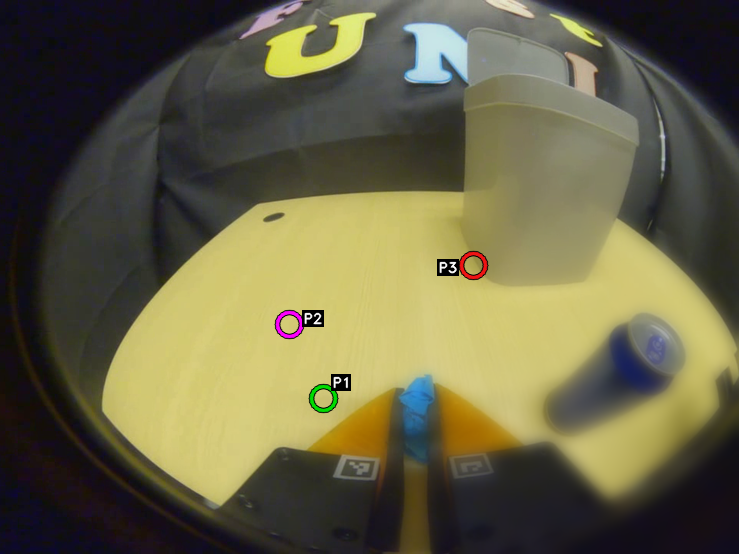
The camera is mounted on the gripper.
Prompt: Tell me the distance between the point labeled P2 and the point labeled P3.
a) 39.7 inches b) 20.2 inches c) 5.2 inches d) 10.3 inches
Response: d) 10.3 inches

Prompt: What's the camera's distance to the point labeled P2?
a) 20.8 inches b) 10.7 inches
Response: b) 10.7 inches

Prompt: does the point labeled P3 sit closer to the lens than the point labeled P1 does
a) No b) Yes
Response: a) No

